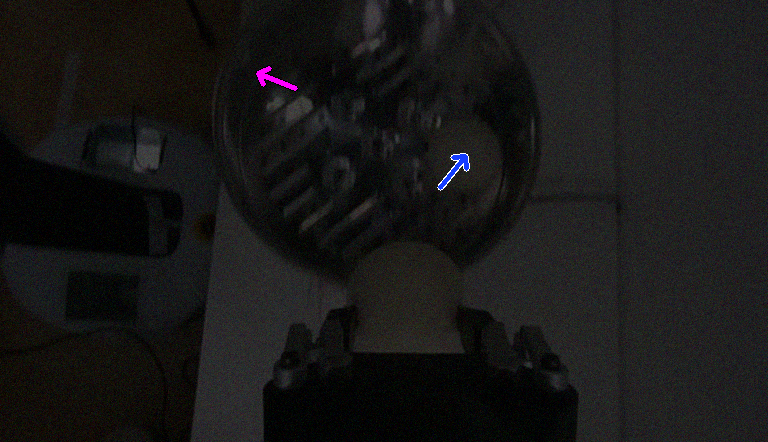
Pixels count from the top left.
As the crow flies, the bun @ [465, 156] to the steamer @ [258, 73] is 8.9 inches.
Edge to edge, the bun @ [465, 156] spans 3.0 inches.
